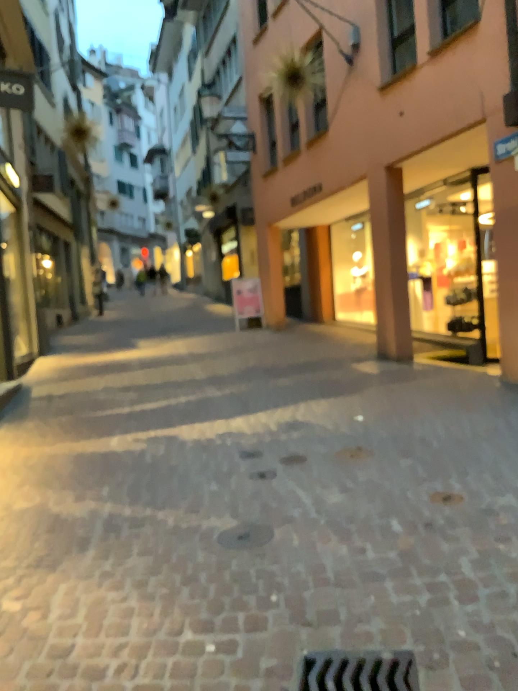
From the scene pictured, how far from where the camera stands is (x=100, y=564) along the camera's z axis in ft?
8.74

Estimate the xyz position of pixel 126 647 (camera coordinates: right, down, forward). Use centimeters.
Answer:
(-47, 110, 207)

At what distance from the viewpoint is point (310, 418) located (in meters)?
4.93

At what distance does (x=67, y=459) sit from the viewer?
4.27m

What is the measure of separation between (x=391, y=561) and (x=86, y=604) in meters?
1.29

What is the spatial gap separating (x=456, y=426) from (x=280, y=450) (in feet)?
4.42

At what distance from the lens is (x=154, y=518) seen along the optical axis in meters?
3.14

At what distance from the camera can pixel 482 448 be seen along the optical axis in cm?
391

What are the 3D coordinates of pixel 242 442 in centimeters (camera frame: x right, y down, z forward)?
(-11, 80, 444)

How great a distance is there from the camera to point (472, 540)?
8.80 feet

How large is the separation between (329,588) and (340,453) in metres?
1.73

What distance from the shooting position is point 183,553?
2732 mm

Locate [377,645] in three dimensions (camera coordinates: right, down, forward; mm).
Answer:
(414, 1059, 2012)

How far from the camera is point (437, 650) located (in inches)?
76.9

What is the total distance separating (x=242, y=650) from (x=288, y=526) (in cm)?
97

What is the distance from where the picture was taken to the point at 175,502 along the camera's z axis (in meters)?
3.36
